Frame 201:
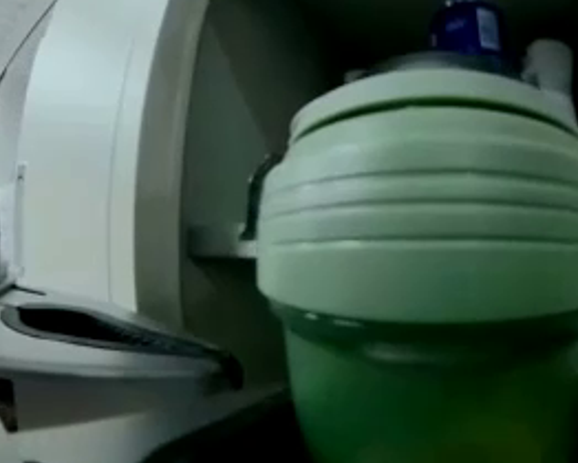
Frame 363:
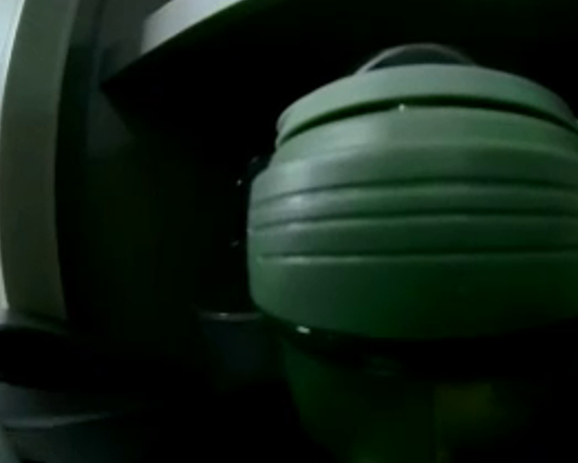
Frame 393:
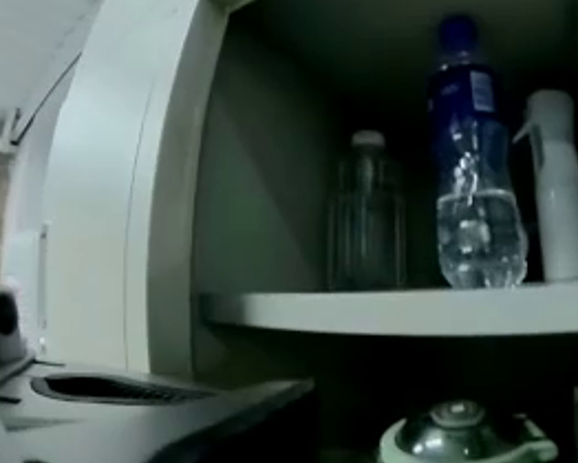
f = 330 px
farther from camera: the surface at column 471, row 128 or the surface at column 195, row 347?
the surface at column 195, row 347
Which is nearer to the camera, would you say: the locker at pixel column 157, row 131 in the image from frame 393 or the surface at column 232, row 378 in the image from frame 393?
the locker at pixel column 157, row 131 in the image from frame 393
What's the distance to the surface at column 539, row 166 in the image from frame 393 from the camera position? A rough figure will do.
around 0.25 m
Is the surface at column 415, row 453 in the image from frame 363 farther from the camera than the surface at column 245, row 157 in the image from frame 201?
no
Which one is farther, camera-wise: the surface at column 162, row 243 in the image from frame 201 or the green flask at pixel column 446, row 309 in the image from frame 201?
the surface at column 162, row 243 in the image from frame 201
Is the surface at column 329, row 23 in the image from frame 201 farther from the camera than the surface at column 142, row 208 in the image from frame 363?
yes
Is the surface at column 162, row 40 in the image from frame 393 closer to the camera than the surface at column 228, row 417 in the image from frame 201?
no
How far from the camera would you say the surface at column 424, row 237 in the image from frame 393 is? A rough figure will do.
around 0.38 m
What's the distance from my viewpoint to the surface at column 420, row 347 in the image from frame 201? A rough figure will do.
around 0.06 m
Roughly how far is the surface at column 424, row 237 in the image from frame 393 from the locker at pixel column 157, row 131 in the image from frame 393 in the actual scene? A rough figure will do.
around 0.30 m
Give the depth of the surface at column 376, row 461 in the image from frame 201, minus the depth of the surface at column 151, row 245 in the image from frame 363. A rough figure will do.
-0.15 m
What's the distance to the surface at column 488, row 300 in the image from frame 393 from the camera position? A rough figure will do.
around 0.13 m
